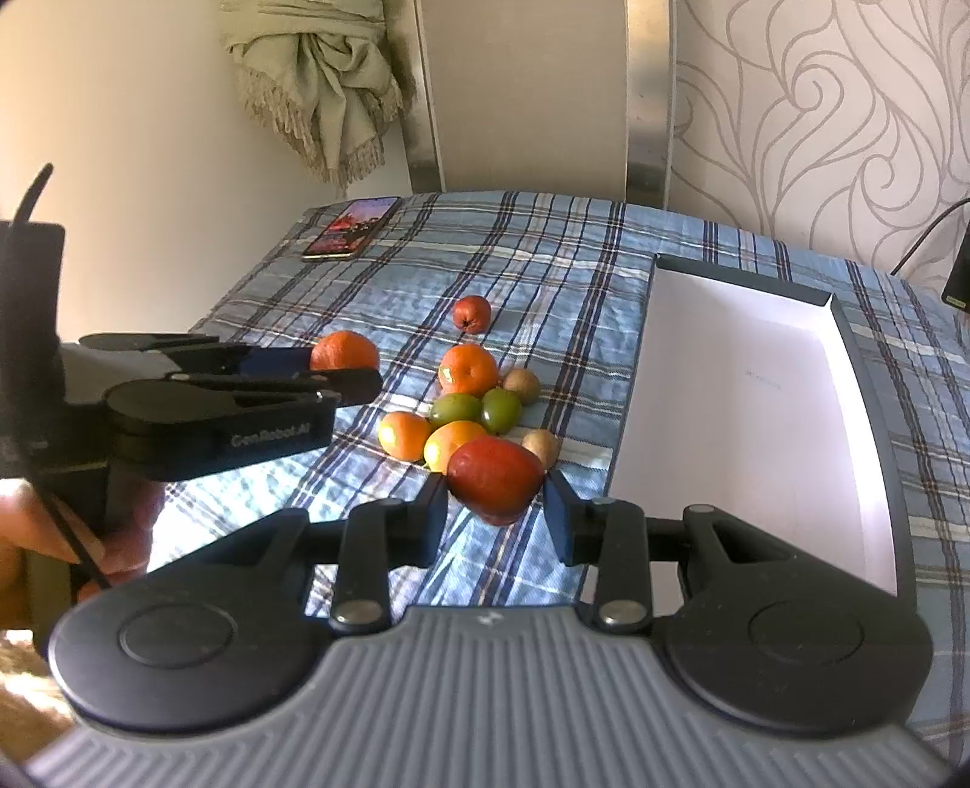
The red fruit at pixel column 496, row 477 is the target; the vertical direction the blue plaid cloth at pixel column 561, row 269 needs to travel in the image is down.
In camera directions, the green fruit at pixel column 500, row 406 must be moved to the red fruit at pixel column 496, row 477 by 0.1in to the left, 0.5in down and 5.5in back.
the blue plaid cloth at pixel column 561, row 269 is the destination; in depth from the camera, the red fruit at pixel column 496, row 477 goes farther
